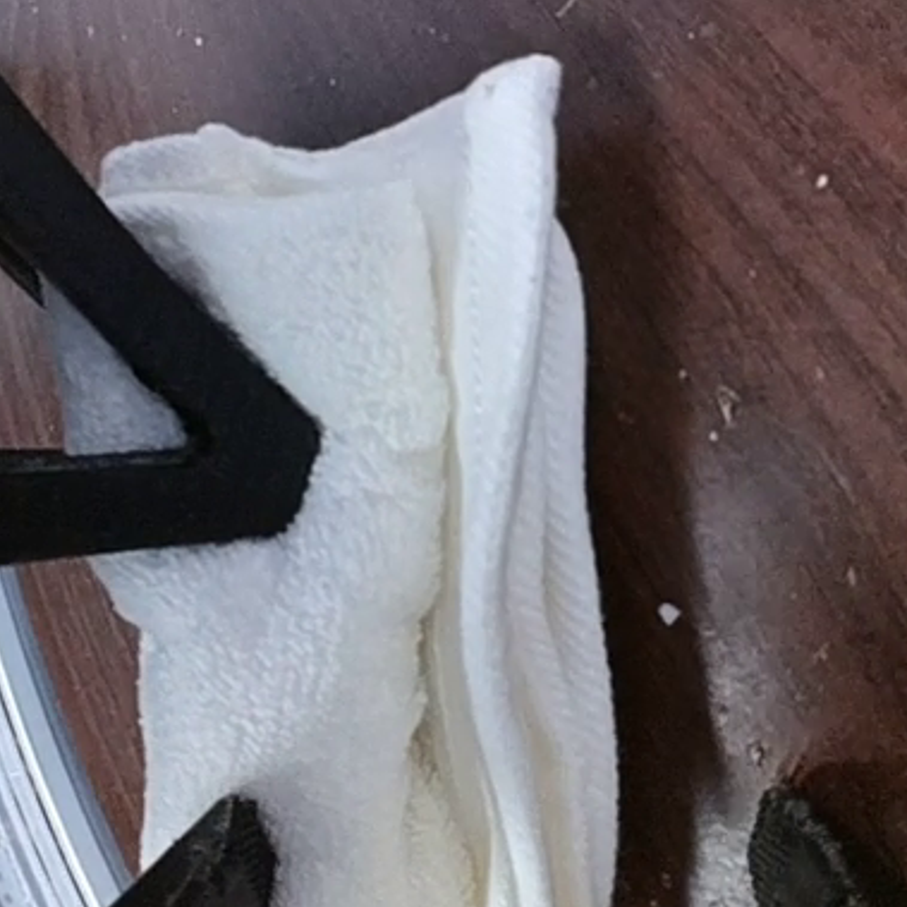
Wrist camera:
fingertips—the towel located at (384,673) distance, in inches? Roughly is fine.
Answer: 1
